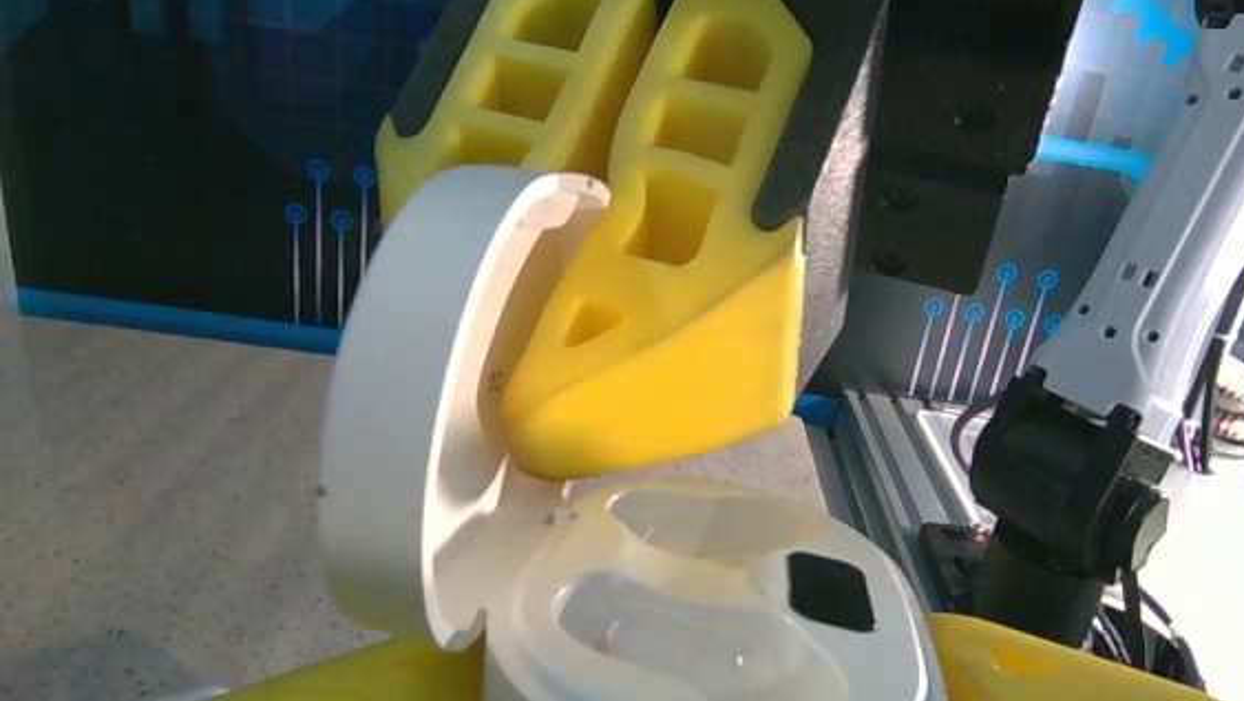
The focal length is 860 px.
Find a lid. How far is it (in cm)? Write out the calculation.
Location: (429, 514)
Edges: (416, 635), (487, 170)
Apparent span = sqrt((487 - 416)^2 + (635 - 170)^2) = 470 px
True span ≈ 4.1 cm
Distance from the camera = focal length * true span / apparent span = 860 * 4.1 / 470 = 7.5 cm
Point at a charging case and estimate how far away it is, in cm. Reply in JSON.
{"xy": [714, 699], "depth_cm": 6.2}
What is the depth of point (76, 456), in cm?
50.0
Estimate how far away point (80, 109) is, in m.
0.664
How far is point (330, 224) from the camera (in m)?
0.701
